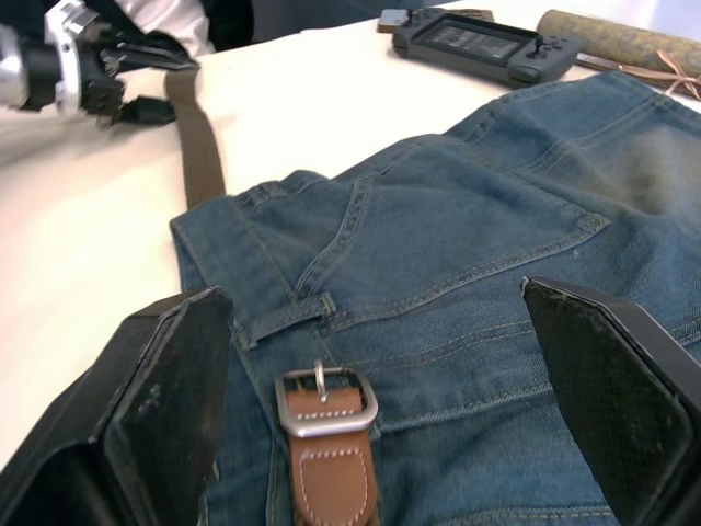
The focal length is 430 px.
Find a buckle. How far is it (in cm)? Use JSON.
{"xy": [300, 427], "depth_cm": 17.2}
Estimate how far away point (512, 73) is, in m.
0.43
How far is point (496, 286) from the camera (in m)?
0.24
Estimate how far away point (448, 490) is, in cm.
16.0
